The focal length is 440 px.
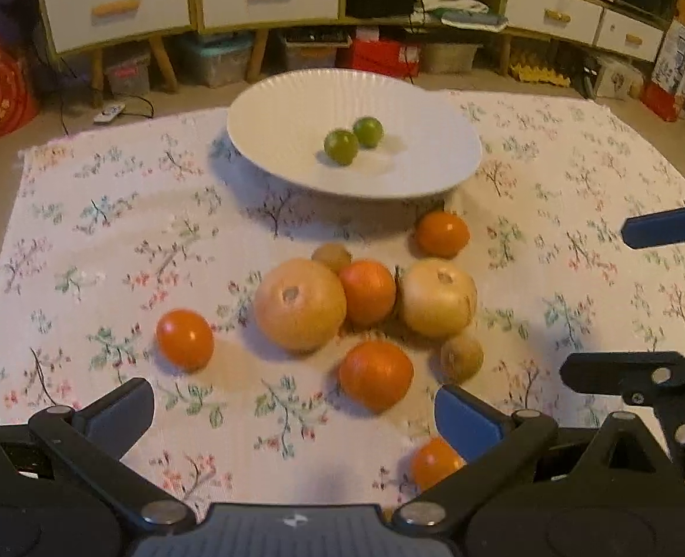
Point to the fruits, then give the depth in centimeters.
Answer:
(367, 317), 25.5 centimeters

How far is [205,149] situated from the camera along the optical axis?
0.369 m

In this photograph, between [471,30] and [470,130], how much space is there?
1139mm

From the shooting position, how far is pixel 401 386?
219 mm

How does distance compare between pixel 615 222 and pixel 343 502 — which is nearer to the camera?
pixel 343 502

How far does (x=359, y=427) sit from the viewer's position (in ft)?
0.736

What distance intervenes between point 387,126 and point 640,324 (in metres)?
0.288

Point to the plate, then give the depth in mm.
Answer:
(273, 117), 371 mm

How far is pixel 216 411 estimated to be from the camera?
21.8cm

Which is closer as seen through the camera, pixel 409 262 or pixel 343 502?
pixel 343 502

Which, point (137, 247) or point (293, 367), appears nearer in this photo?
point (293, 367)

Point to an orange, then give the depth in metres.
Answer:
(376, 374), 0.215 metres

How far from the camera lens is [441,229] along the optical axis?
0.994ft

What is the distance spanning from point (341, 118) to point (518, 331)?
258 mm

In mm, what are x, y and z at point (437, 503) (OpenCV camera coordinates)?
(16, 35, 62)

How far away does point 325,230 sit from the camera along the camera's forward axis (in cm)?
32.1

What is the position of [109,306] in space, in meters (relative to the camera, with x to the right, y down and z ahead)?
(-0.148, 0.018, 0.252)

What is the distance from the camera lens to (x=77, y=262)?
270 mm

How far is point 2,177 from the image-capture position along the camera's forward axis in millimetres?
838

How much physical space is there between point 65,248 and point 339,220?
0.209 metres
